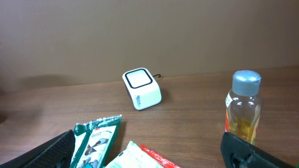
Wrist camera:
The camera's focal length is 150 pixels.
1. how far left right up down to get on the long green packet at 96,139
Just 4.5 in left and 7.0 in down.
2. Quick one: gripper-relative move to the pale teal pack at 134,158, all three components?
To get to the pale teal pack at 134,158: 1.0 in left, 6.5 in down and 4.8 in forward.
3. gripper has to go left to reach the yellow bottle at 243,109?
No.
4. Does the white barcode scanner at 141,88 lie closer than 6 in to the tips of the claw?
No.
